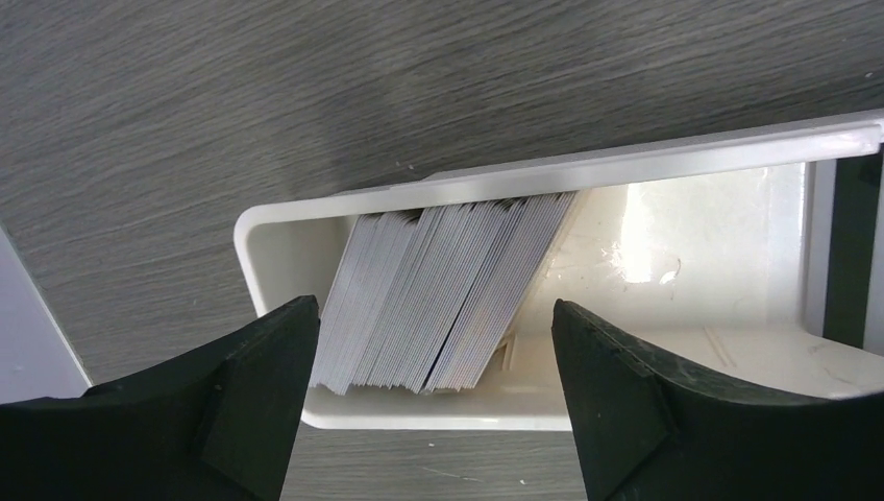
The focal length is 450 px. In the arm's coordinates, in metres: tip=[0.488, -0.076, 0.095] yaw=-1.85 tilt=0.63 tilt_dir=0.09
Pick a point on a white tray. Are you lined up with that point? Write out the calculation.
White tray: at (683, 256)
Going straight down, the gripper lands at: (440, 294)
Error right in the image: about 0.091 m
Error up in the image: about 0.003 m
Image right, in the arm's axes = (cos(yaw), sin(yaw)) = (cos(-1.85), sin(-1.85)) = (-0.276, -0.961)
Image up, in the arm's axes = (-sin(yaw), cos(yaw)) = (0.961, -0.276)
Move = error right * image right + error up * image up = 0.091 * (-0.276, -0.961) + 0.003 * (0.961, -0.276) = (-0.022, -0.088) m
Goal = tip + move = (0.488, -0.076) + (-0.022, -0.088) = (0.466, -0.164) m
Length of the move = sqrt((-0.022)^2 + (-0.088)^2) = 0.091 m
Lined up (within 0.02 m)? 0.091 >= 0.02, so no
